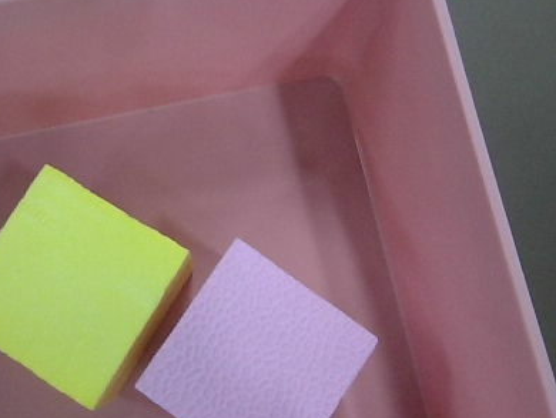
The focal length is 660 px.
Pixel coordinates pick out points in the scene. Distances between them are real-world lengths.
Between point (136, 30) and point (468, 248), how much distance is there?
0.482ft

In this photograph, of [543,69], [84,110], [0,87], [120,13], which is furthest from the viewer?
[543,69]

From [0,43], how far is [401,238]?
186 millimetres

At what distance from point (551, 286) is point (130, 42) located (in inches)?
9.04

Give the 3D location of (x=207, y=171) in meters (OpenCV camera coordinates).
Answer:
(-0.035, -0.018, 0.322)

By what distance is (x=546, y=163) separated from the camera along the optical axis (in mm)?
345

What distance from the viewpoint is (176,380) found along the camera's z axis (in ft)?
0.777

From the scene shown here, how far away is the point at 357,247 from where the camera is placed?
322 millimetres

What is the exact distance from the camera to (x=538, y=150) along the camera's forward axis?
13.61 inches

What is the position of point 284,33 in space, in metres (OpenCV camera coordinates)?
(0.003, -0.075, 0.280)

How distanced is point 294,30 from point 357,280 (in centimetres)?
12.1

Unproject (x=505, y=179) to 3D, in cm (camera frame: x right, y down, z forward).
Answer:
(11.5, -1.5, 34.1)

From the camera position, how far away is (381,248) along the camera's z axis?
1.056 feet

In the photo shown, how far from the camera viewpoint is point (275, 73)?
1.049 feet

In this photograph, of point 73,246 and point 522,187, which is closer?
point 73,246

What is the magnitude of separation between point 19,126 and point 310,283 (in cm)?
15.8

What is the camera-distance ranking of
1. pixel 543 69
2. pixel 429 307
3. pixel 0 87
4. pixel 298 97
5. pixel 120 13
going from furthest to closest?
pixel 543 69, pixel 298 97, pixel 429 307, pixel 0 87, pixel 120 13

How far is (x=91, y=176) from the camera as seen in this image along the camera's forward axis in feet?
1.039

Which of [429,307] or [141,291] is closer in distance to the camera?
[141,291]

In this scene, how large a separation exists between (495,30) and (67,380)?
276 mm

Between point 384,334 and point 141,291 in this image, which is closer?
point 141,291

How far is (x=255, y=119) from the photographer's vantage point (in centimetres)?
33.0

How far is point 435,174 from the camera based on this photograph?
25.3 cm
